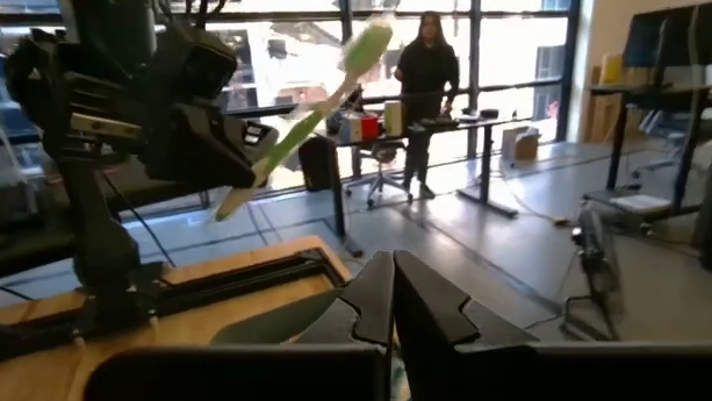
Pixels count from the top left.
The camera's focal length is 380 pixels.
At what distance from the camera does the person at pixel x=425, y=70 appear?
284.3 cm
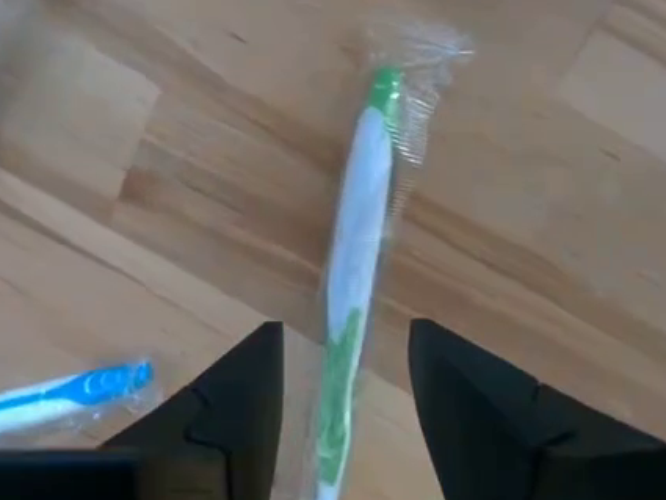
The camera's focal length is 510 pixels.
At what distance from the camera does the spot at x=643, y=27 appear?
11.6 cm
